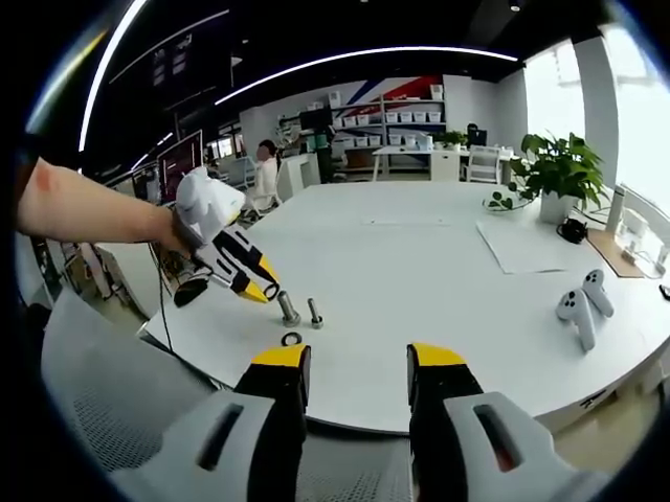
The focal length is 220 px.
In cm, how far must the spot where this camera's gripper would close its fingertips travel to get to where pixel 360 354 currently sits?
20.3

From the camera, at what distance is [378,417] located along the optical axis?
21.1cm

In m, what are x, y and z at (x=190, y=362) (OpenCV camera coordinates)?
(-0.297, 0.210, 0.286)

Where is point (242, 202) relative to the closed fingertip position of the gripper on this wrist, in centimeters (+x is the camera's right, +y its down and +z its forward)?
(-13.8, -11.0, 10.4)

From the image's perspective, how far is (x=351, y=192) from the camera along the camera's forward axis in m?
1.05

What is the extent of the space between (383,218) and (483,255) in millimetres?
360

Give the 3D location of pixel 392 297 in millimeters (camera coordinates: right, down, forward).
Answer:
(77, 91, 402)

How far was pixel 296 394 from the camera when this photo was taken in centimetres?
6.7

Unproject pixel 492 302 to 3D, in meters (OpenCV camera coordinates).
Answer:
(0.265, 0.101, 0.344)

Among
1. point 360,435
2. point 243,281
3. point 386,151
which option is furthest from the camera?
point 386,151

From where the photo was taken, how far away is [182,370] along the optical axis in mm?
273

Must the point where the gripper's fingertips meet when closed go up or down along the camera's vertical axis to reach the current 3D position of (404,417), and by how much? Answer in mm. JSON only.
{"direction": "down", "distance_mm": 151}

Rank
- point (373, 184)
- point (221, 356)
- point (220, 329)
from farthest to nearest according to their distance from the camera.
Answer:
point (373, 184) > point (220, 329) > point (221, 356)

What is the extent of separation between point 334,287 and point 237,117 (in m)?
6.78

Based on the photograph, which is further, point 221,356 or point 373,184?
point 373,184

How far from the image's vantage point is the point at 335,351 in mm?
311

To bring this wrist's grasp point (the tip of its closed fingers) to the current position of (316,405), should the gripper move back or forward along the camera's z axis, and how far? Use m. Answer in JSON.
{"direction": "forward", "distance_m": 0.106}

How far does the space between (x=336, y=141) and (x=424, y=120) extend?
2.23 metres

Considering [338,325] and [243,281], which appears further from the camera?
[338,325]

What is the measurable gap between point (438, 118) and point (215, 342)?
18.337ft

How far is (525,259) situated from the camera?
16.88 inches

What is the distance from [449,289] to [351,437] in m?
0.32

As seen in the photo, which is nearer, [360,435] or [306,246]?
[360,435]

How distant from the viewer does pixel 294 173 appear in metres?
3.63

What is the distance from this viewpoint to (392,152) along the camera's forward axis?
9.594 ft

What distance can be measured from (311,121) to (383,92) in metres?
2.27

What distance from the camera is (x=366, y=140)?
4.98m
